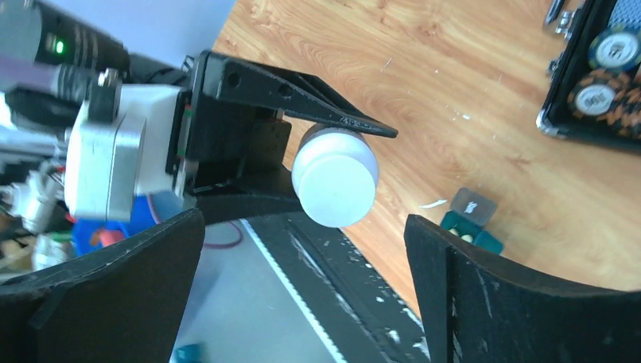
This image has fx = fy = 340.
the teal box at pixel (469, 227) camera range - 14.3 inches
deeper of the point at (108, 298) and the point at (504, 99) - The point at (504, 99)
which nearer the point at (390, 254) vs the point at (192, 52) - The point at (390, 254)
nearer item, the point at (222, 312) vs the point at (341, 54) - The point at (341, 54)
